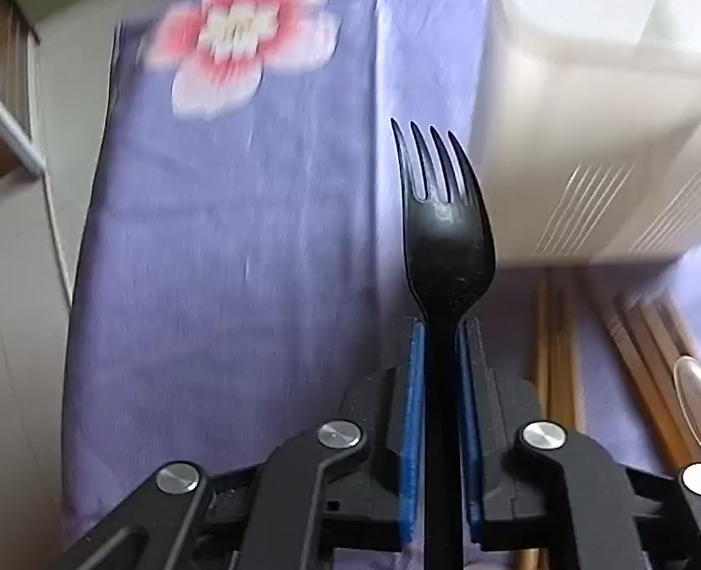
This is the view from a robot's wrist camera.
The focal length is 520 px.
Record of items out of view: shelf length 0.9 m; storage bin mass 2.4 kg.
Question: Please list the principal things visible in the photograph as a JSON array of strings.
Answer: ["black fork", "gripper with blue-lined jaws", "purple cloth with a flower design", "off-white container", "wooden sticks resembling chopsticks"]

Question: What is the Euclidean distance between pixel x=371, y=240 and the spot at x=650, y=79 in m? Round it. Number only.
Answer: 0.18

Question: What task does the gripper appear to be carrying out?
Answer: The gripper appears to be picking up or moving a black fork above a cloth-covered surface.

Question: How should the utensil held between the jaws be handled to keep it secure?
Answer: It should be gripped firmly but gently by its handle, with the tines kept clear of nearby objects.

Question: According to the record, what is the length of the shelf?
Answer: The recorded length of the shelf is 0.9 m.

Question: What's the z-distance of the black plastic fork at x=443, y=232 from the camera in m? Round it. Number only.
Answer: 0.13

